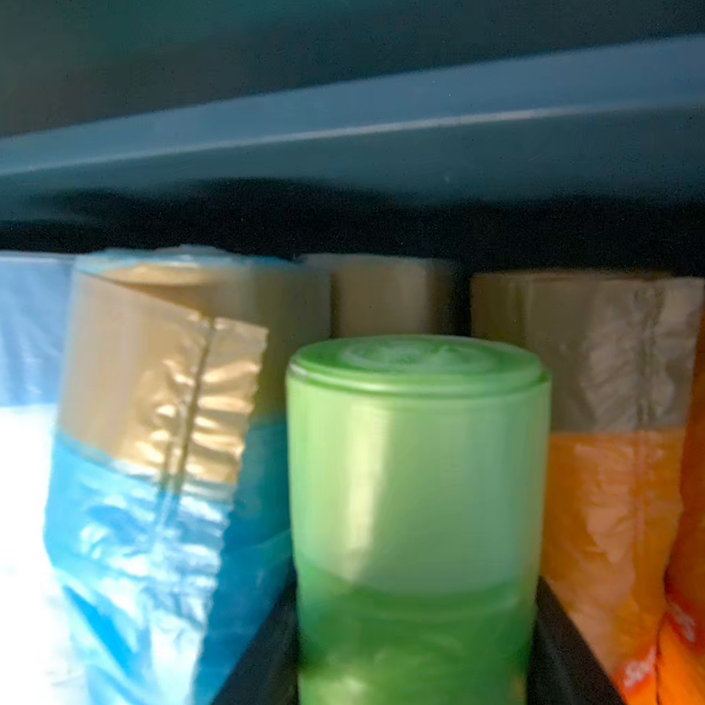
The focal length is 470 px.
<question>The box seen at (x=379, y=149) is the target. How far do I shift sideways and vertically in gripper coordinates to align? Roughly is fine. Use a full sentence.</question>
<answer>To center the box seen at (x=379, y=149) on the tool axis, the gripper moves 0.01 metres left and 0.08 metres up.</answer>
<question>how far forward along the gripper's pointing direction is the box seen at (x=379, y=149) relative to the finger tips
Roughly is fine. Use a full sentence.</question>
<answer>For the fingertips to be even with the box seen at (x=379, y=149), the arm must advance 0.02 metres.</answer>
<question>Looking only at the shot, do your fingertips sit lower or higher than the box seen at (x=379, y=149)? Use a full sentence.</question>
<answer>The fingertips are lower in the shot.</answer>
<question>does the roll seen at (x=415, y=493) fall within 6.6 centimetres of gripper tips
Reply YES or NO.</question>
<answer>YES</answer>
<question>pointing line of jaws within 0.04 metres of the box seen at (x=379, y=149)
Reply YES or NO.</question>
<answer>NO</answer>
